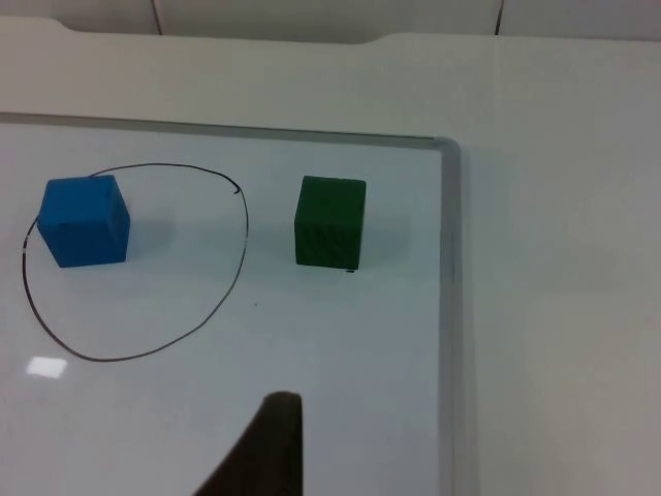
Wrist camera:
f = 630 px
1. Looking at the gripper camera image, is the blue cube at (86, 219) wider than 5.1 inches? (Y/N)
N.
2. If the blue cube at (86, 219) were picked up and set down at the green cube at (328, 221), which way would it have moved across the image: left or right?
Right.
3. Does the green cube at (328, 221) have a width smaller than 3 inches? (Y/N)
Y.
